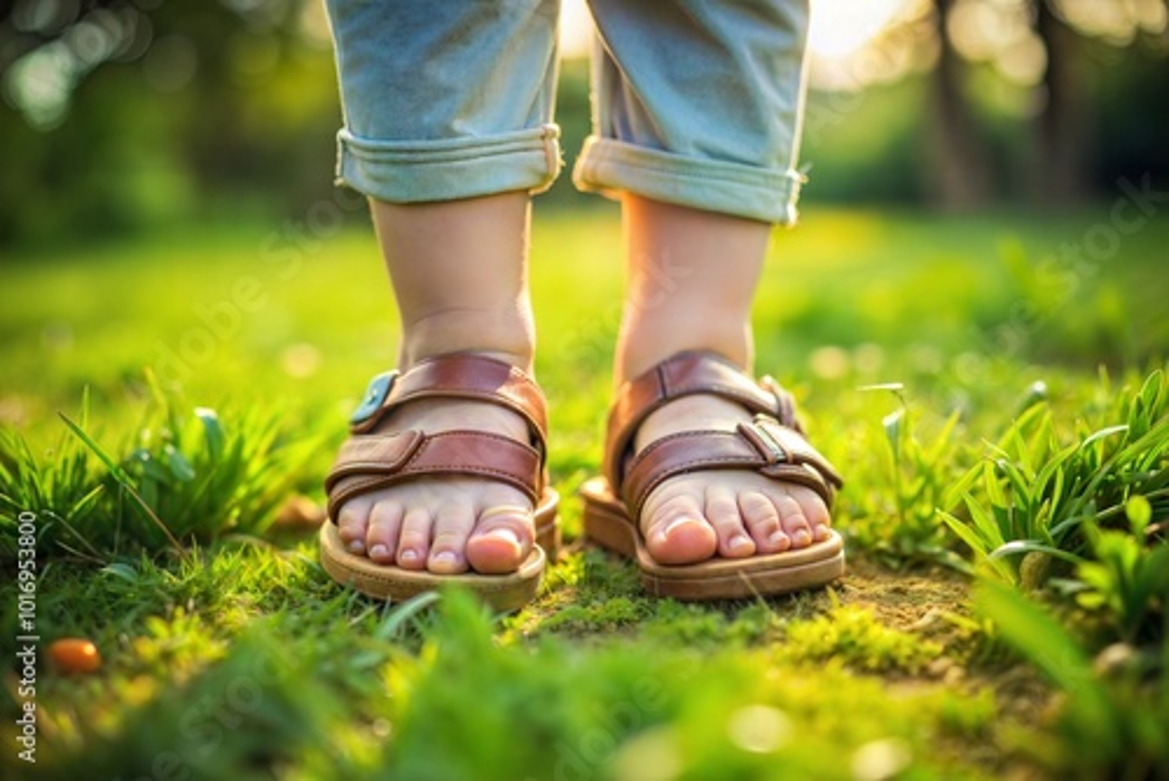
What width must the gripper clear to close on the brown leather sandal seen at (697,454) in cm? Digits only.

7.6

